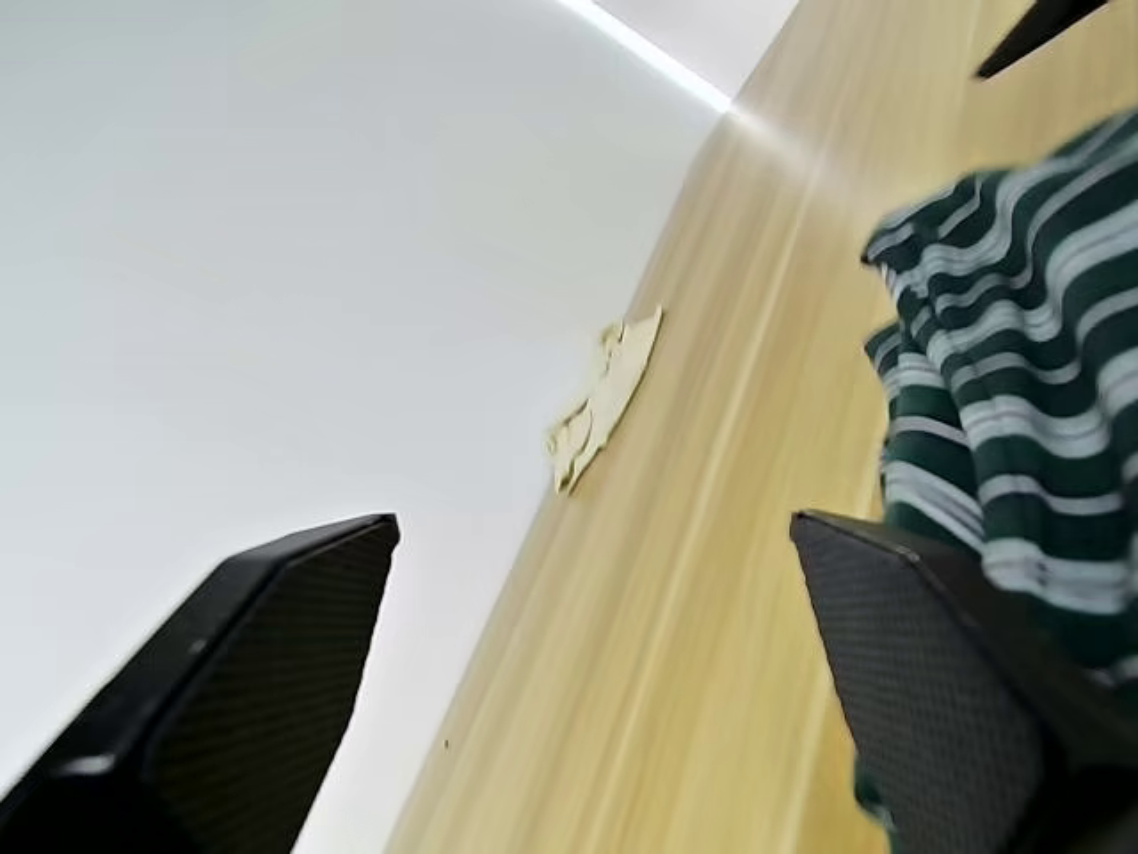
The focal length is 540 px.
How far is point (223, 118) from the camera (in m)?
0.593
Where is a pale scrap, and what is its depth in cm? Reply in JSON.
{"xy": [598, 401], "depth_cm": 63.4}
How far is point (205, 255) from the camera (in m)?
0.555
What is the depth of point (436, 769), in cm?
53.2
